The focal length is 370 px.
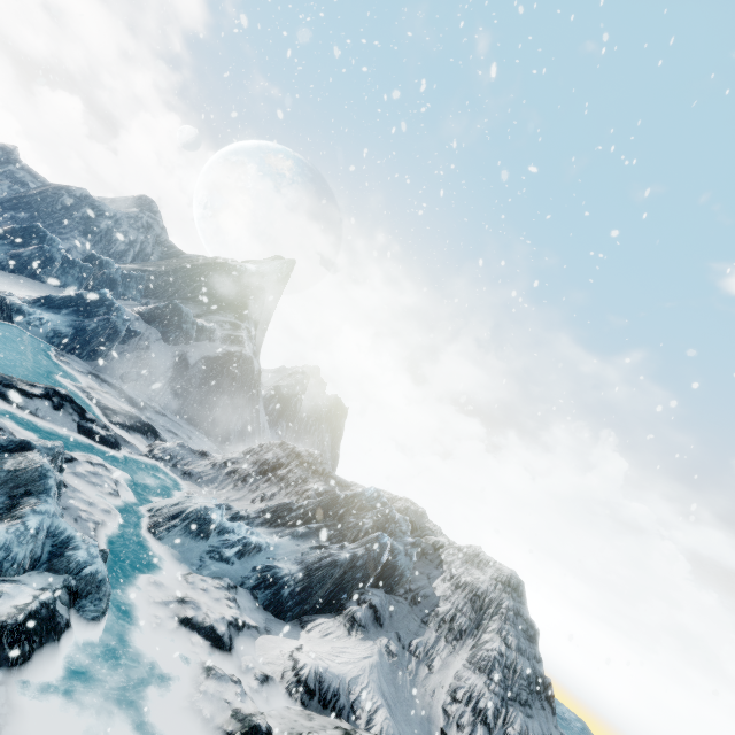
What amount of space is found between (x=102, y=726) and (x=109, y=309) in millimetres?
37593

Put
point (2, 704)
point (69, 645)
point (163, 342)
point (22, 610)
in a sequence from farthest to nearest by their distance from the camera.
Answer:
point (163, 342)
point (69, 645)
point (22, 610)
point (2, 704)

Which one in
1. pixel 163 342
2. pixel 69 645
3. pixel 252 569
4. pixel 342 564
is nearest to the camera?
pixel 69 645

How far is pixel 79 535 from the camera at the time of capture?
286 inches

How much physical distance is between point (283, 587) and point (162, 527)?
4.25 m

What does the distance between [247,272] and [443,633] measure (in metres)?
65.2

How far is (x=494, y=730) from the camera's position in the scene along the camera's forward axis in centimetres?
1015

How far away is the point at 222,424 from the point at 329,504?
2790 centimetres

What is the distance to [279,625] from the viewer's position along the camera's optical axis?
35.6 feet

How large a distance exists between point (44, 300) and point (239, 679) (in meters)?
36.4

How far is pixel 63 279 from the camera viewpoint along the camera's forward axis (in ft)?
137

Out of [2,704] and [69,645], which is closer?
[2,704]

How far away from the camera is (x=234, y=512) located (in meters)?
15.1

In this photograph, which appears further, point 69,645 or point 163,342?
point 163,342

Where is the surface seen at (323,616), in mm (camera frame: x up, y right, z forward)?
(-8055, -1432, 11906)

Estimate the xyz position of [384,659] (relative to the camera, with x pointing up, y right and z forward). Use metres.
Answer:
(-8.77, 0.50, 11.03)

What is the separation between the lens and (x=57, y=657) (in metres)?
5.59

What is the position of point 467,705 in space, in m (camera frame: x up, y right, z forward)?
(-9.68, 2.88, 10.52)

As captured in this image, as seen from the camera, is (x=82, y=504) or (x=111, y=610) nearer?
(x=111, y=610)

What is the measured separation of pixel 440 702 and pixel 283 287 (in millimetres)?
69795

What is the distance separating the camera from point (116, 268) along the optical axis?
4862 centimetres

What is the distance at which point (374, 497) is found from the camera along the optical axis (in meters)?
18.0

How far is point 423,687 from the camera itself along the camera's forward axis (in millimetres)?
10891
